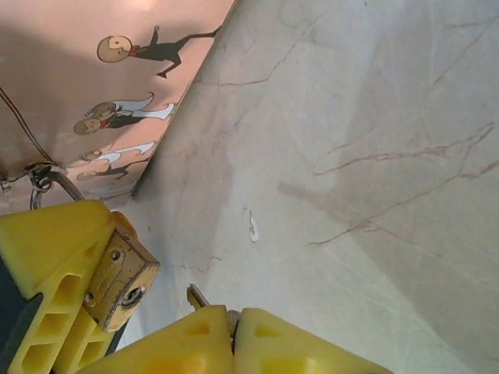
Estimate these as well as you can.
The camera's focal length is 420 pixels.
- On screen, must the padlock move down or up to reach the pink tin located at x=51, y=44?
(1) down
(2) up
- 2
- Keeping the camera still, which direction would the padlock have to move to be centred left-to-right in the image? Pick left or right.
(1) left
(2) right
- 2
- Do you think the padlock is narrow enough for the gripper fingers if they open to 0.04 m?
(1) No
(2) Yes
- 2
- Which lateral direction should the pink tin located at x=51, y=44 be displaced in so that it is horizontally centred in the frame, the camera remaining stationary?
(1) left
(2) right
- 2
